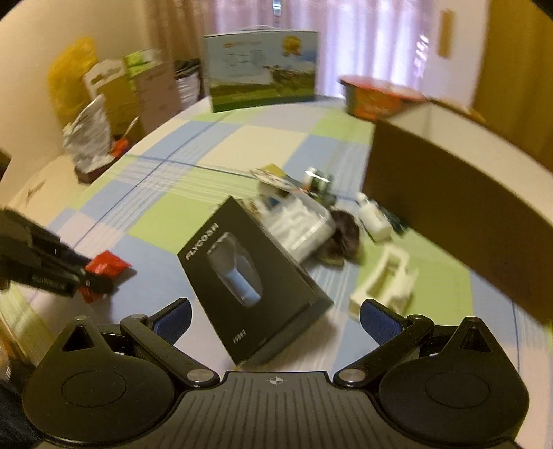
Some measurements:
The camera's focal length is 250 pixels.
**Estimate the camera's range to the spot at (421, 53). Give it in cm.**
93.9

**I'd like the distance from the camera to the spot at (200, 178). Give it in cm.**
38.7

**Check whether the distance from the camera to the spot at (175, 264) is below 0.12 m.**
No.

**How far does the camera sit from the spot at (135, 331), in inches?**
3.0

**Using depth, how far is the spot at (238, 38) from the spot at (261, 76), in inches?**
4.5

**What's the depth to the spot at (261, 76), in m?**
0.527

